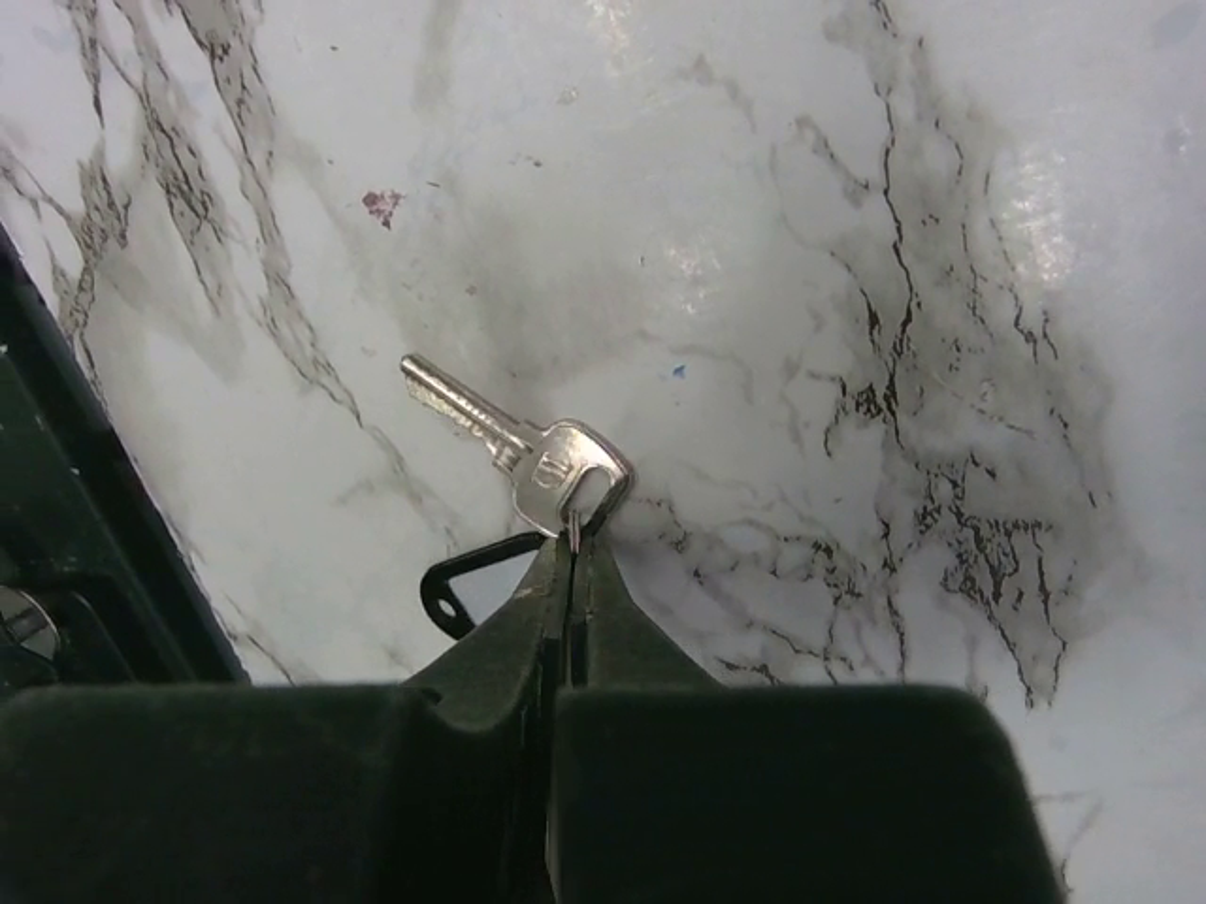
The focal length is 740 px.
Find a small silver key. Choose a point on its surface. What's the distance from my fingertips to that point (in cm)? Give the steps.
Where the fingertips would meet: at (577, 554), depth ≈ 14.9 cm
Small silver key: at (547, 462), depth ≈ 14.8 cm
Forward = object depth - fingertip depth = 14.8 - 14.9 = -0.1 cm
Right of the fingertips ≈ -0.6 cm
Down from the fingertips ≈ -1.8 cm
Distance = sqrt(forward^2 + right^2 + down^2) = sqrt((-0.1)^2 + (-0.6)^2 + (-1.8)^2) = 1.9 cm
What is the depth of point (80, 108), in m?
0.155
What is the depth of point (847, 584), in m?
0.139
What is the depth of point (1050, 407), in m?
0.114
